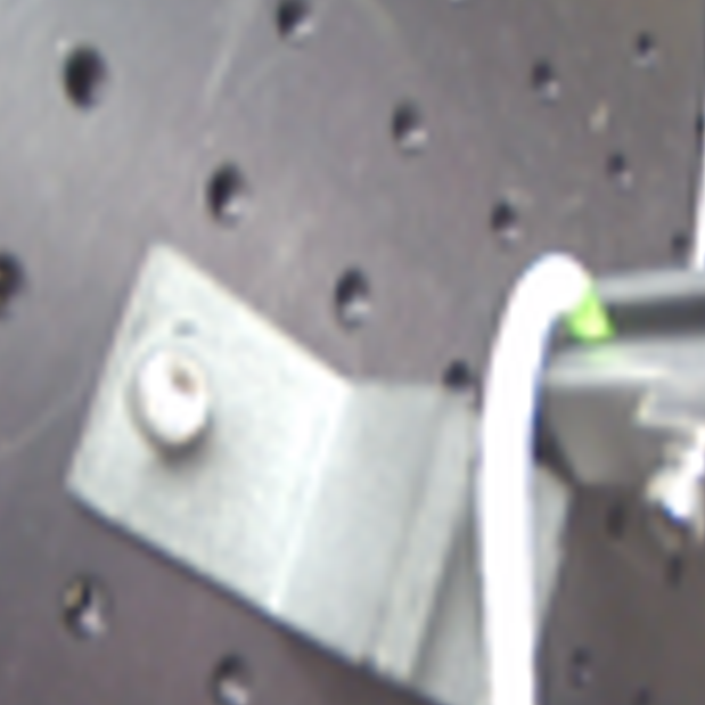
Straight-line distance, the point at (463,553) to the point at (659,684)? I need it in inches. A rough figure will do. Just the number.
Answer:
3
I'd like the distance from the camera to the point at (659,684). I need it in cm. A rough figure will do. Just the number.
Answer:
18
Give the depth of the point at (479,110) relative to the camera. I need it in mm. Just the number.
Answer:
150
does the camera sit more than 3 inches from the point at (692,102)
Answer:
Yes.
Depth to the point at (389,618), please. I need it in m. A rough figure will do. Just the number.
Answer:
0.11
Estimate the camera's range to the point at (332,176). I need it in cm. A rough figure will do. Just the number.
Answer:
13
